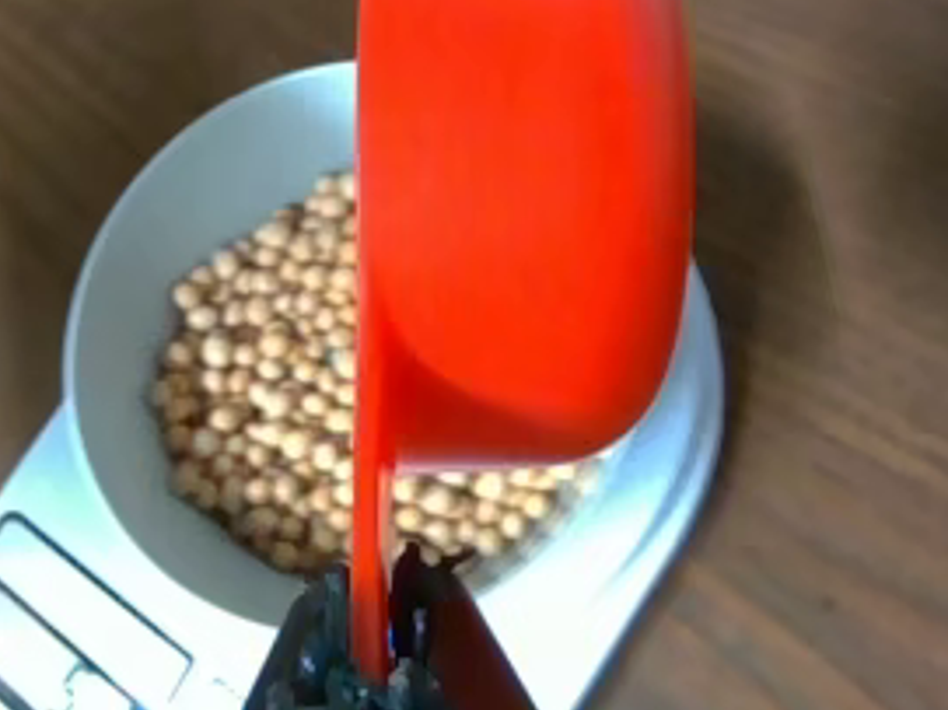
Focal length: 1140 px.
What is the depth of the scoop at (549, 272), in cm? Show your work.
Actual span: about 2.8 cm
Edge pixels: (362, 270), (684, 275)
Span in the image = sqrt((684 - 362)^2 + (275 - 270)^2) = 322 px
Depth = focal length * actual span / span in the image = 1140 * 2.8 / 322 = 9.9 cm
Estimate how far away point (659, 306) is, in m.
0.098
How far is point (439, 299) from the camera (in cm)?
9.4
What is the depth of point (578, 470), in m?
0.249
